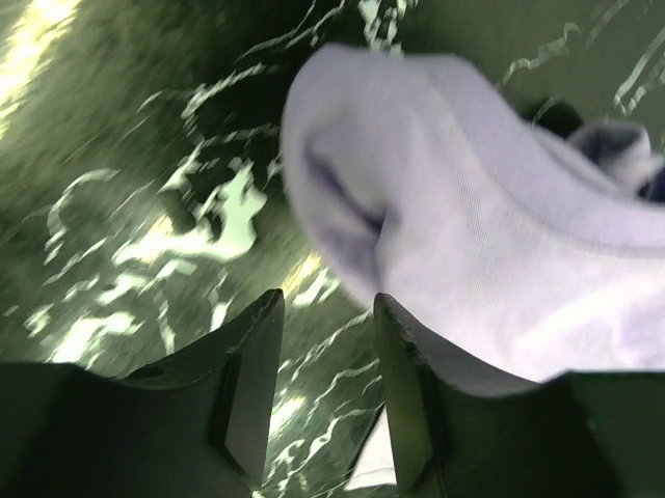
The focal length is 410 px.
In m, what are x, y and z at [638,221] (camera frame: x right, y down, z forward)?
(0.113, -0.012, 0.149)

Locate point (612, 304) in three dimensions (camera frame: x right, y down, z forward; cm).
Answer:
(13.0, 2.4, 18.7)

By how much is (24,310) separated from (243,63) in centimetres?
11.8

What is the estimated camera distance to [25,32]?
0.339ft

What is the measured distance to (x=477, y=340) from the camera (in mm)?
191

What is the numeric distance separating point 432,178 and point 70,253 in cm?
12.7

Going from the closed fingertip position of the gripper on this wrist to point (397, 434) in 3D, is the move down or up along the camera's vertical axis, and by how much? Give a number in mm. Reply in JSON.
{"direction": "down", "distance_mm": 29}

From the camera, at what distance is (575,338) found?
207mm

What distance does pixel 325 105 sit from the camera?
5.12 inches

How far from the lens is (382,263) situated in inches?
6.29

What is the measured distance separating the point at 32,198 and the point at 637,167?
8.32 inches

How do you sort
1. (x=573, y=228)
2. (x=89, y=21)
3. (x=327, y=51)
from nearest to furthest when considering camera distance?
(x=89, y=21)
(x=327, y=51)
(x=573, y=228)

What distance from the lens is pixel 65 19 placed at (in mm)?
104

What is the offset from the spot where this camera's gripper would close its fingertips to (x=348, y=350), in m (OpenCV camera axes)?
(0.009, 0.031, 0.060)

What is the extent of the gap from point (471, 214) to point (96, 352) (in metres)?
0.158

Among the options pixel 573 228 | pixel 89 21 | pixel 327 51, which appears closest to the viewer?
pixel 89 21

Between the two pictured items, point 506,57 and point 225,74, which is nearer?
point 225,74

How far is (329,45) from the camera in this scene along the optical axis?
0.126 m

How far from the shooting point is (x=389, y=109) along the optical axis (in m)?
0.129

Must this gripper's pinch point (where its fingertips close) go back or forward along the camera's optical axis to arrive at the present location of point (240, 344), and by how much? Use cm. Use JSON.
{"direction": "back", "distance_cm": 5.5}

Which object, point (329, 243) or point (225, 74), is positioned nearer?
point (225, 74)

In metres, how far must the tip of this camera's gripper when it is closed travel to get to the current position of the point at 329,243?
0.026

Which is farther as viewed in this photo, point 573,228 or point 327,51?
point 573,228

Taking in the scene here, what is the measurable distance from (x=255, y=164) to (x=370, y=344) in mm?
117

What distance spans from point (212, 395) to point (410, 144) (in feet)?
0.322

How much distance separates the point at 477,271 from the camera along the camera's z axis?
162 millimetres

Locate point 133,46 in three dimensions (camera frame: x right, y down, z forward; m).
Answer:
(-0.056, -0.058, 0.112)
